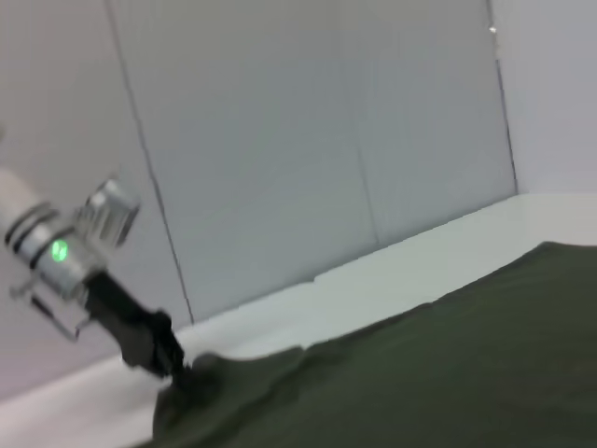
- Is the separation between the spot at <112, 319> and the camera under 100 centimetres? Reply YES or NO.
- YES.
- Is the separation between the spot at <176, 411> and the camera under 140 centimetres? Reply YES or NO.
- YES.
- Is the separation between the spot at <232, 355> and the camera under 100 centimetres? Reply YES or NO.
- YES.
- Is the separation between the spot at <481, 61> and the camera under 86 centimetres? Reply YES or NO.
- NO.
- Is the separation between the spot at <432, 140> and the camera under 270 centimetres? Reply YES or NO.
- YES.
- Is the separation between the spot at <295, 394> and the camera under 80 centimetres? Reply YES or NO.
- YES.
